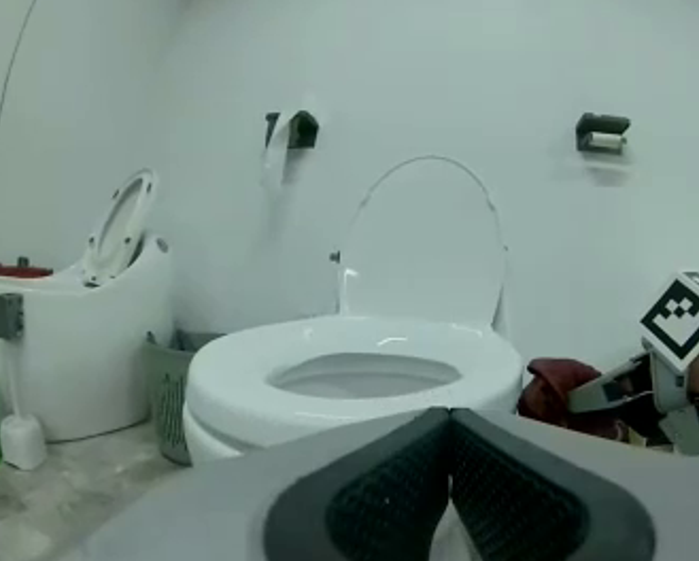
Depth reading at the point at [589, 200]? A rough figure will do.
The point at [589, 200] appears at a camera distance of 83 cm.
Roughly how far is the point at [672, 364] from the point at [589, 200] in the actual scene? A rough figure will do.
The segment joining the point at [672, 364] and the point at [589, 200] has a length of 90 cm.
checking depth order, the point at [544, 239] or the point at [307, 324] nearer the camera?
Between the point at [307, 324] and the point at [544, 239], the nearer to the camera turns out to be the point at [307, 324].
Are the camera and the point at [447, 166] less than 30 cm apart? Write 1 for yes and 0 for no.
0
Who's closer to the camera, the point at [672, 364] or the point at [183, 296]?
In the comparison between the point at [672, 364] and the point at [183, 296], the closer to the camera is the point at [672, 364].
